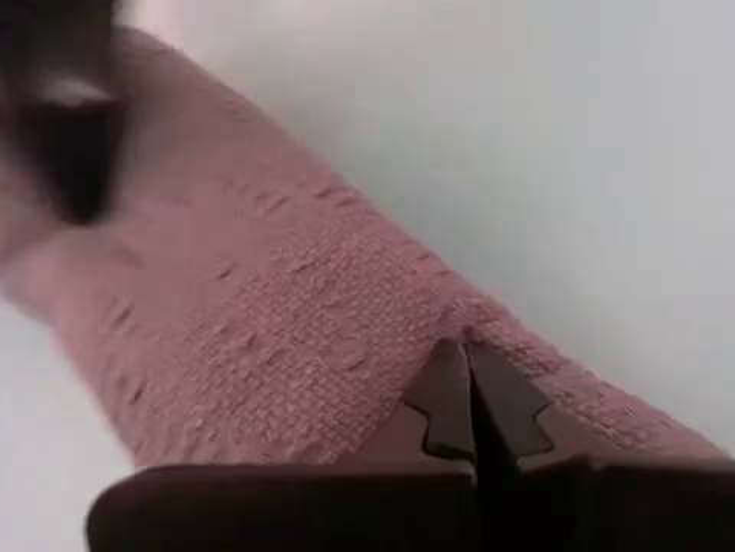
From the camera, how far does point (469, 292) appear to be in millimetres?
108

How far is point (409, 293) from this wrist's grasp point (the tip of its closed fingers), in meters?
0.018

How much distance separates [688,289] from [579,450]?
65mm

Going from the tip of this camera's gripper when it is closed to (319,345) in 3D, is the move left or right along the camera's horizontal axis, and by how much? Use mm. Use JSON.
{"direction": "left", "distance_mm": 30}

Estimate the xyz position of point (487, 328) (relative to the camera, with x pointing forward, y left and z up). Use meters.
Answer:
(0.104, -0.026, -0.011)

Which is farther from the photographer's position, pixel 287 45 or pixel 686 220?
pixel 287 45

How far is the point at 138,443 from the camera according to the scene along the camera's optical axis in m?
0.108

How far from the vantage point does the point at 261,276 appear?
11.6 cm

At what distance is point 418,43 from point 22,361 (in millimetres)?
155

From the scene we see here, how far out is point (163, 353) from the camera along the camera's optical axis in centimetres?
11.4

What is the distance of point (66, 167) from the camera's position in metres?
0.133

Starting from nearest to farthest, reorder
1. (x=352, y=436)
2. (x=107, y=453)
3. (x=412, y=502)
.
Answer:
(x=412, y=502) < (x=352, y=436) < (x=107, y=453)

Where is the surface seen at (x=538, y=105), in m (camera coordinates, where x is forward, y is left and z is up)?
(0.131, -0.046, 0.046)

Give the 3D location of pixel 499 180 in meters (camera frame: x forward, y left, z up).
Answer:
(0.127, -0.035, 0.025)

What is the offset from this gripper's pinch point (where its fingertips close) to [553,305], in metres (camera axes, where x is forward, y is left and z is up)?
(0.004, -0.023, 0.012)

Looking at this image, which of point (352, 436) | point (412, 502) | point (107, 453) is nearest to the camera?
point (412, 502)

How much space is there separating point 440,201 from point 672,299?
0.198 feet

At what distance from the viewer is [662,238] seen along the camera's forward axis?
0.108 m

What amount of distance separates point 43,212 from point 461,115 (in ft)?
0.379

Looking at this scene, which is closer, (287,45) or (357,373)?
(357,373)

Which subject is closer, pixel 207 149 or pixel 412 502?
pixel 412 502

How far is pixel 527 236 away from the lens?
0.119m

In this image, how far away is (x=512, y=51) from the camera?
0.140 meters

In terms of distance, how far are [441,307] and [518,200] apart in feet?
0.125

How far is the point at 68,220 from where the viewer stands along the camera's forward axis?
13.5 cm

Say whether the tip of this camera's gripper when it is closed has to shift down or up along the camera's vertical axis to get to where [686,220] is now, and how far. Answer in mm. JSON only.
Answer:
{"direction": "up", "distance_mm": 32}

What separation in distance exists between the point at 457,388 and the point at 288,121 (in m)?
0.112
